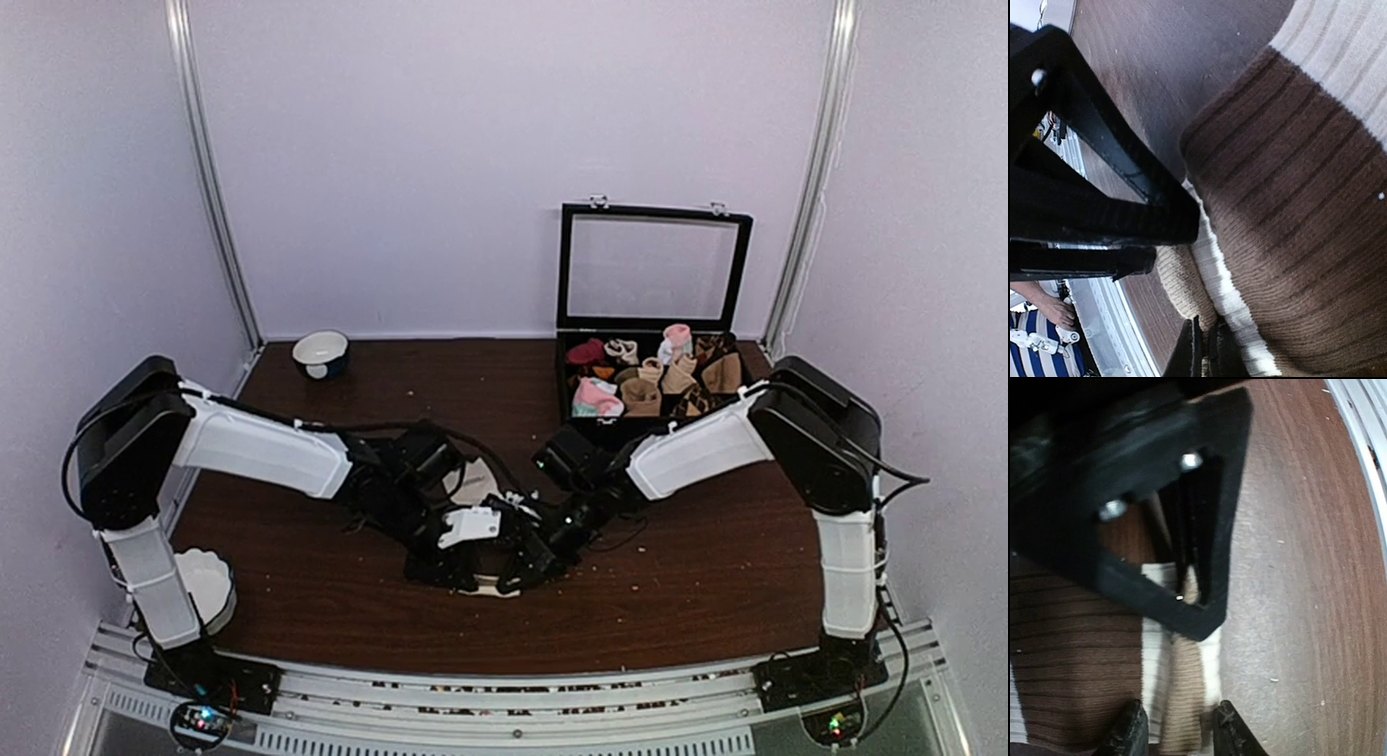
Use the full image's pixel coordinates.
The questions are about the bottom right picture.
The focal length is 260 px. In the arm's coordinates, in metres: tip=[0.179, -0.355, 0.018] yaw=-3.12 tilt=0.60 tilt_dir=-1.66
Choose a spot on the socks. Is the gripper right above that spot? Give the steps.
Socks: pixel (1184, 693)
Going straight down, the gripper lands at: (1180, 709)
Error right in the image: about 0.001 m
Error up in the image: about 0.007 m
Image right, in the arm's axes = (cos(yaw), sin(yaw)) = (cos(-3.12), sin(-3.12)) = (-1.000, -0.022)
Image up, in the arm's axes = (-sin(yaw), cos(yaw)) = (0.022, -1.000)
Move = error right * image right + error up * image up = 0.001 * (-1.000, -0.022) + 0.007 * (0.022, -1.000) = (-0.001, -0.007) m
Goal = tip + move = (0.179, -0.355) + (-0.001, -0.007) = (0.178, -0.362) m
Length of the move = sqrt((-0.001)^2 + (-0.007)^2) = 0.007 m
Lined up (within 0.02 m)? 0.007 < 0.02, so yes
